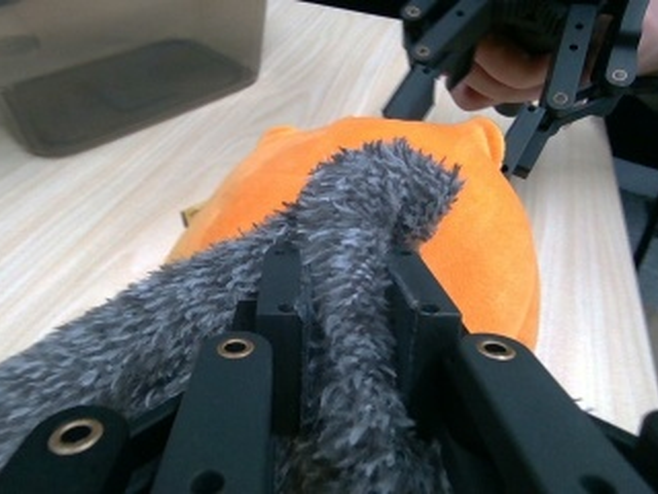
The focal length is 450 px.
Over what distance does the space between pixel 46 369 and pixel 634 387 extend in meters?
0.23

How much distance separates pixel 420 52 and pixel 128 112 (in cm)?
20.2

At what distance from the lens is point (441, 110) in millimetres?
368

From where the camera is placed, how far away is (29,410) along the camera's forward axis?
0.08 meters

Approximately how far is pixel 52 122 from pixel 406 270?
26.7cm

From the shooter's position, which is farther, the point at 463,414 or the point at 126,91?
the point at 126,91

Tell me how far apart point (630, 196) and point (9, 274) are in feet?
5.25

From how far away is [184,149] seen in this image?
29.9cm

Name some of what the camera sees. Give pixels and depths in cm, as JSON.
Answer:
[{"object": "orange plush", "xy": [488, 248], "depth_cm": 11.8}, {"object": "grey fuzzy cloth", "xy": [364, 194], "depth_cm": 9.7}]

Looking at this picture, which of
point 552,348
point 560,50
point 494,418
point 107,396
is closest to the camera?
point 494,418

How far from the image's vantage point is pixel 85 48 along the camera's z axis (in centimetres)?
24.7

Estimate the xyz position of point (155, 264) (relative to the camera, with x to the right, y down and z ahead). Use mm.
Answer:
(-91, 9, 227)

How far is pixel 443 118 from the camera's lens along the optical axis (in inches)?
14.10

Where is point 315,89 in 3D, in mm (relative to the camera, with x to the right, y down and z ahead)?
(-12, -132, 375)

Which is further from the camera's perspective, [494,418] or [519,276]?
[519,276]

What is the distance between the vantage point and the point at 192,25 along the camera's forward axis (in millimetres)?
291

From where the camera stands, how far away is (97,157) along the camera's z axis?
284 mm

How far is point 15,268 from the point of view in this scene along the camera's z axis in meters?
0.21
